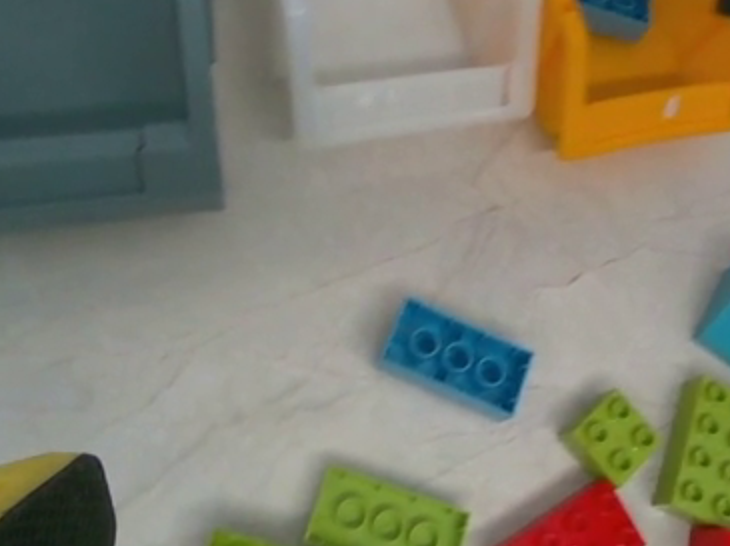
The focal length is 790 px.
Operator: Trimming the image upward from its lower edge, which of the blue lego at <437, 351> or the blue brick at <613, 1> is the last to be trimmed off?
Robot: the blue brick
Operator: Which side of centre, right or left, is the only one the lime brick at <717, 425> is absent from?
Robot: left
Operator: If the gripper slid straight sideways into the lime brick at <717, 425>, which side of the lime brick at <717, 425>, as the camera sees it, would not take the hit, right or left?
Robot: right
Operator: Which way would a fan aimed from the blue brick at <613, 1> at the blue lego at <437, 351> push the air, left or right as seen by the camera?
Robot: left
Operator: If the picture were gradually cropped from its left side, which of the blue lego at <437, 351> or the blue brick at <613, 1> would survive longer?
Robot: the blue brick
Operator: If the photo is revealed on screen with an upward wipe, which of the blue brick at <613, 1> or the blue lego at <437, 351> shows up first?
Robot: the blue lego
